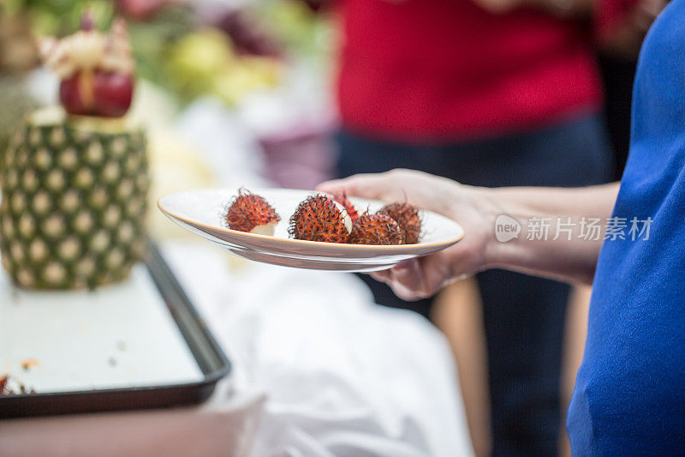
measured distance the spiky red fruit at <320, 220> to the red apple at <97, 93> (centimeters):
33.6
range to the spiky red fruit at <320, 220> (centimeters):
71.0
the red apple at <97, 93> distance from lens (centimeters):
93.3
the white ceramic plate at <296, 250> camera distance (centimeters):
66.6
closest between point <316, 341> and point <440, 189>:
point <440, 189>
depth reading for point <521, 0> (centimeters):
126.4
